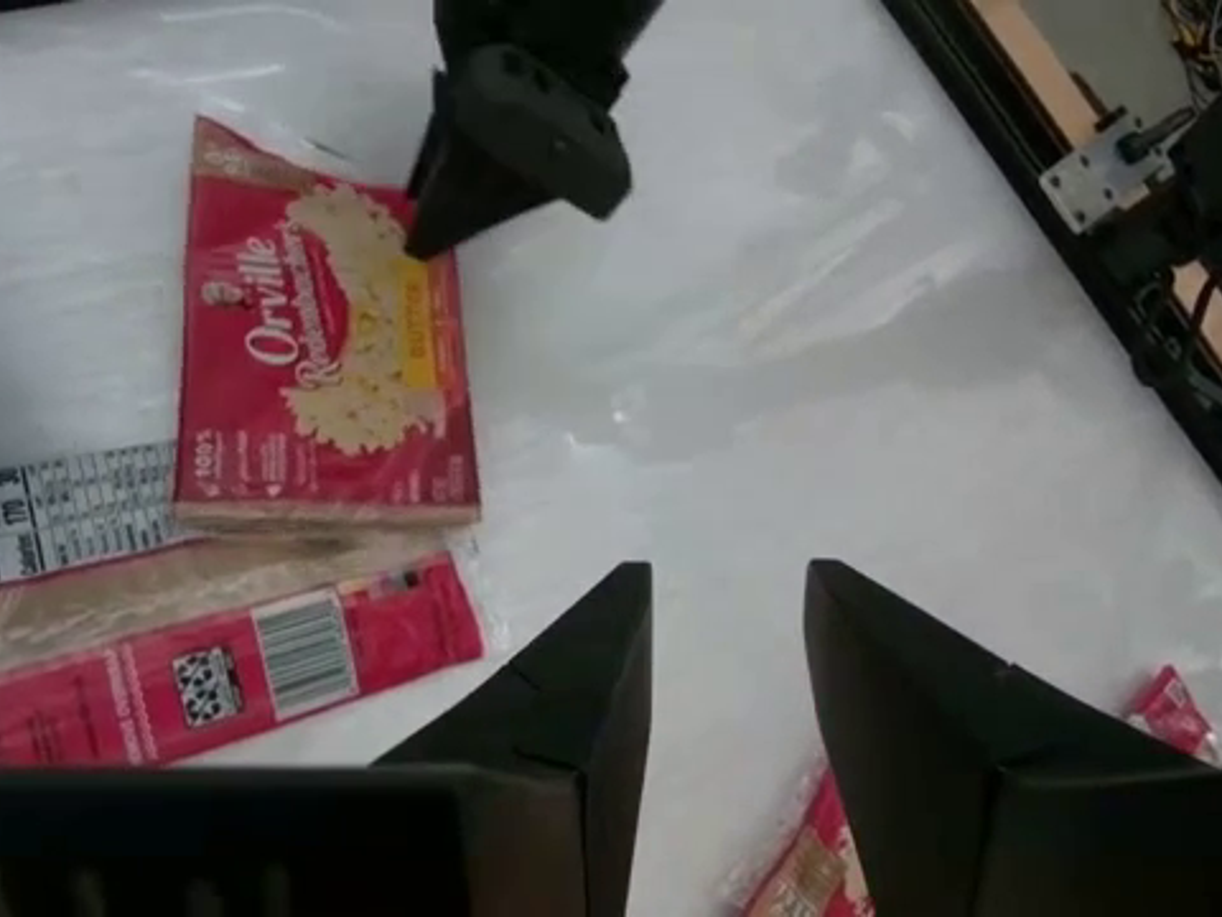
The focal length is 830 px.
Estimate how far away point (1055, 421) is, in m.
0.53
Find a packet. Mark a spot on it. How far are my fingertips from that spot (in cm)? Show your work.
Where the fingertips would meet: pixel (734, 611), depth ≈ 11.0 cm
Packet: pixel (327, 444), depth ≈ 29.6 cm
Ahead = object depth - fingertip depth = 29.6 - 11.0 = 18.6 cm
Right of the fingertips ≈ -12.9 cm
Down from the fingertips ≈ -2.7 cm
Total distance = sqrt(ahead^2 + right^2 + down^2) = sqrt(18.6^2 + (-12.9)^2 + (-2.7)^2) = 22.8 cm
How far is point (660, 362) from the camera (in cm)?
39.8
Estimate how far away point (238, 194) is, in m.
0.31
